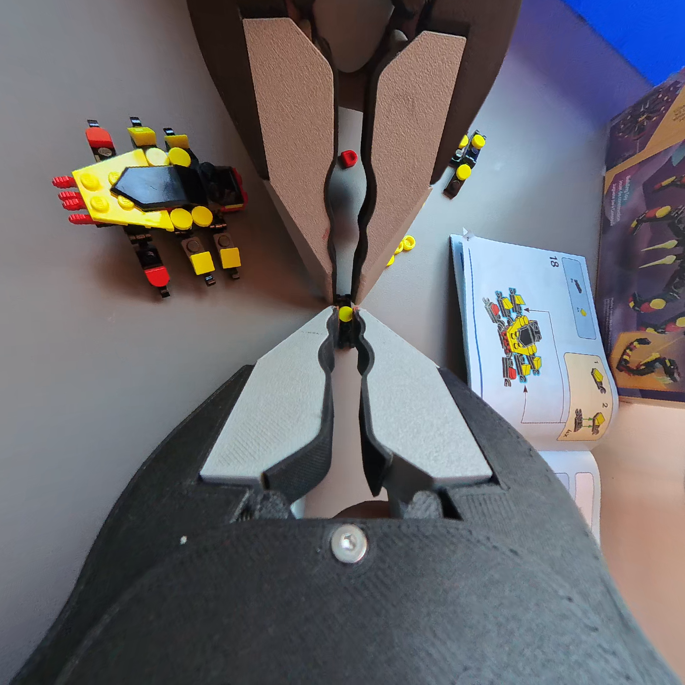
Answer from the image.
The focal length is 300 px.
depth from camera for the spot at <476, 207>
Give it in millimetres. 183
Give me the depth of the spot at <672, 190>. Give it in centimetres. 16.5
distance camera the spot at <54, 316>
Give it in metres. 0.130
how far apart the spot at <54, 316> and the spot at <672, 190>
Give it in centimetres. 32.3
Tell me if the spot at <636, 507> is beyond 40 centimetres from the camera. No.
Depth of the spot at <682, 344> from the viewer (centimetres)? 15.0
